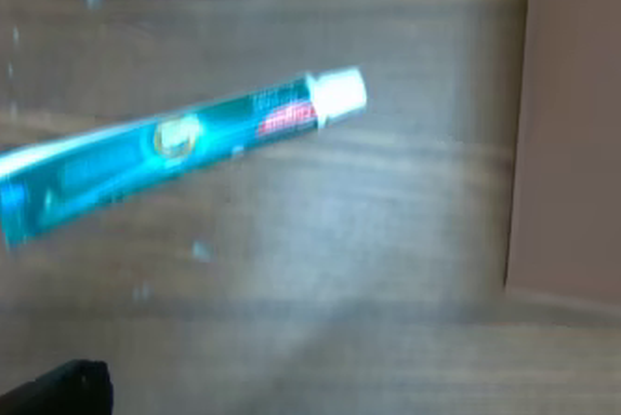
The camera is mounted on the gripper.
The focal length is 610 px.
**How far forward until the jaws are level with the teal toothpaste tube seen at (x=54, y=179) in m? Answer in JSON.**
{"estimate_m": 0.131}

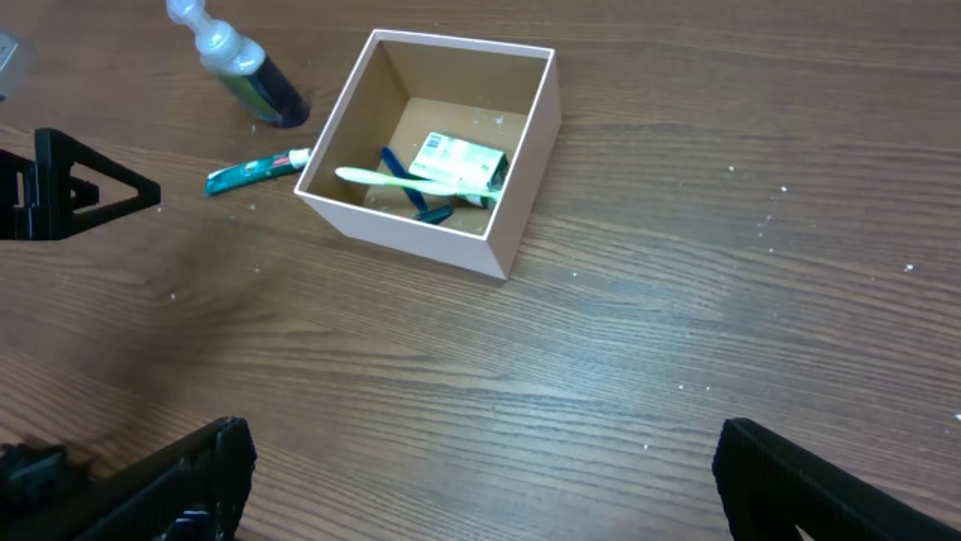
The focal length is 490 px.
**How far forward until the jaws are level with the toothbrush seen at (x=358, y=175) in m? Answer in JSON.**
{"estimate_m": 0.395}

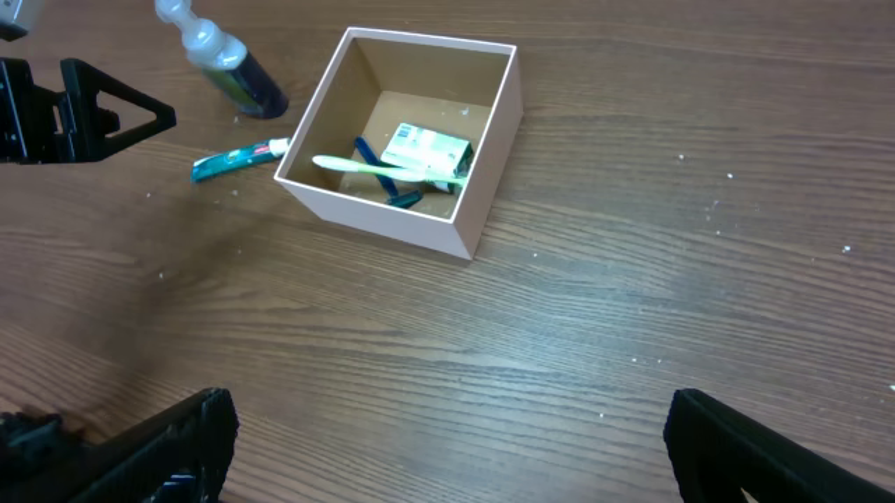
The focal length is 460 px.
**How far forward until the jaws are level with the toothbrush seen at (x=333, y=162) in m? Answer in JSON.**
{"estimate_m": 0.395}

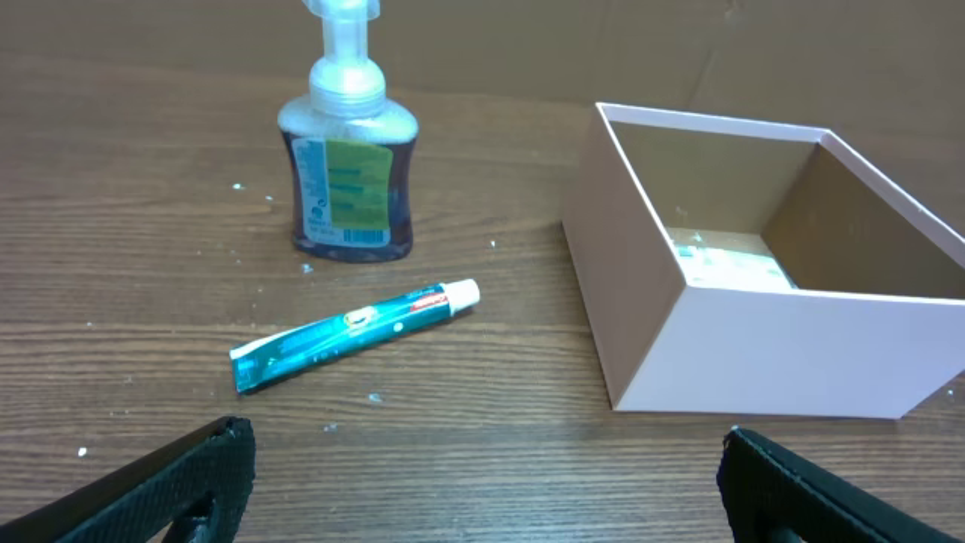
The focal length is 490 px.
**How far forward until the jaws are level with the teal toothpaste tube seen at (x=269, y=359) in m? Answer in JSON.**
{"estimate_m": 0.145}

